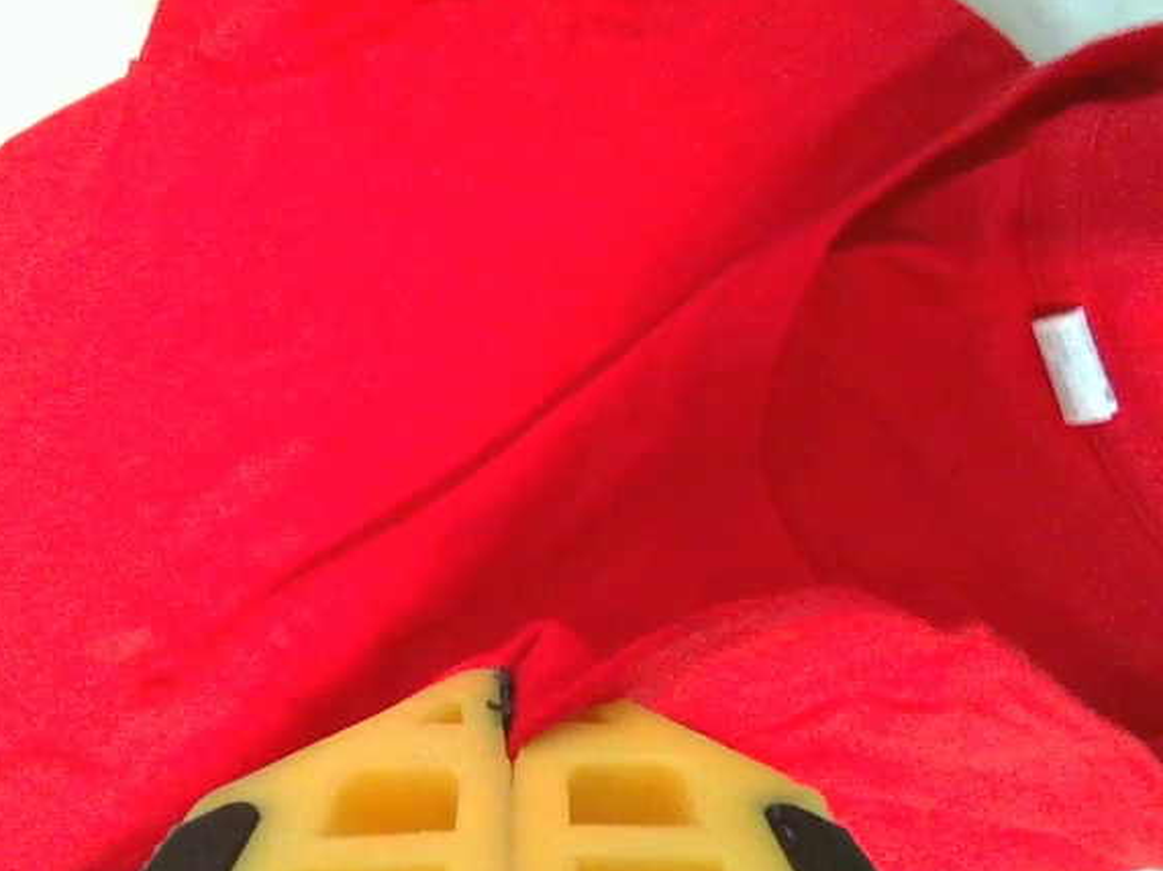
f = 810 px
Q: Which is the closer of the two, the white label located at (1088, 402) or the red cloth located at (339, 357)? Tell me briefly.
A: Looks like the white label.
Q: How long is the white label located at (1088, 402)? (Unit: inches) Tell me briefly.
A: My estimate is 1.1 inches.
